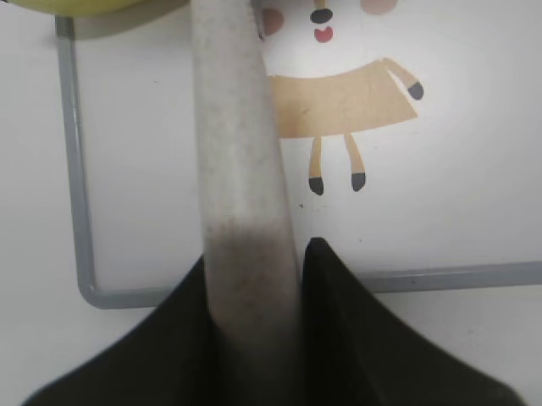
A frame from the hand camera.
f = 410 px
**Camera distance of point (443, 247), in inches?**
approximately 6 inches

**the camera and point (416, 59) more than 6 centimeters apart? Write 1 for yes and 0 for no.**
1

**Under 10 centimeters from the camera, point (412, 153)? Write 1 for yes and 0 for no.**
0

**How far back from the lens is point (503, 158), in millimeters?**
approximately 145 millimeters

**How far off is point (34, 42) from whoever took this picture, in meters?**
approximately 0.19 meters

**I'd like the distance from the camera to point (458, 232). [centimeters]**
approximately 15 centimeters

